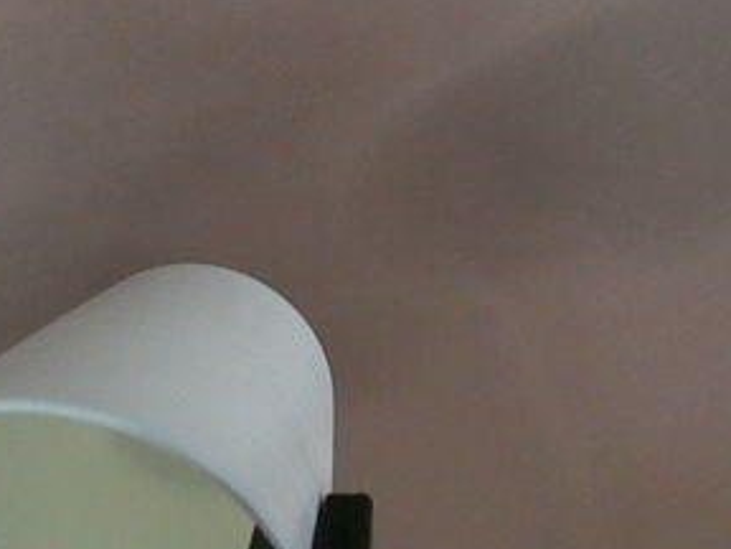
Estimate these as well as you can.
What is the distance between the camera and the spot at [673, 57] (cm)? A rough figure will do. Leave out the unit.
28
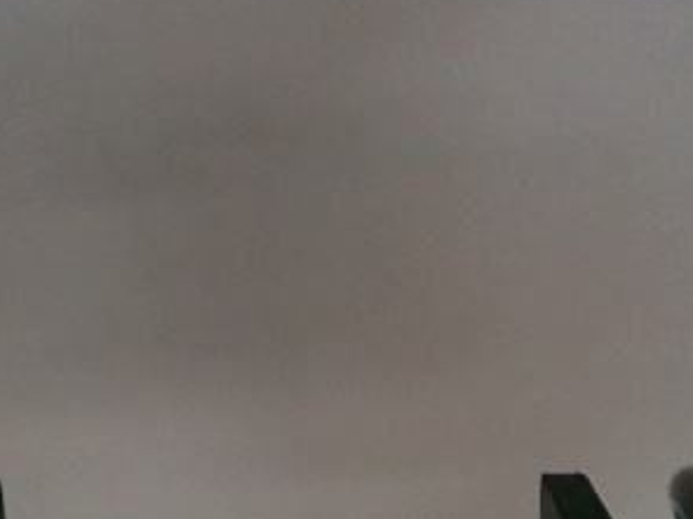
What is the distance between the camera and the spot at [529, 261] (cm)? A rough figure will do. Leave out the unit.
49
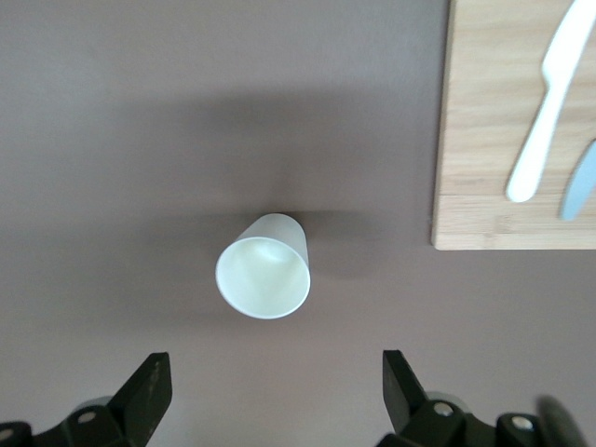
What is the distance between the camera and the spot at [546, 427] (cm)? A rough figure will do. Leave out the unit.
9
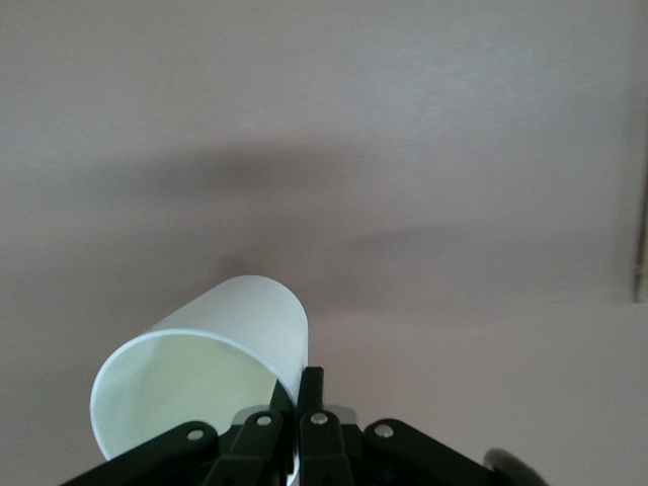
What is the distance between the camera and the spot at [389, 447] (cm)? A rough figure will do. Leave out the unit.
10
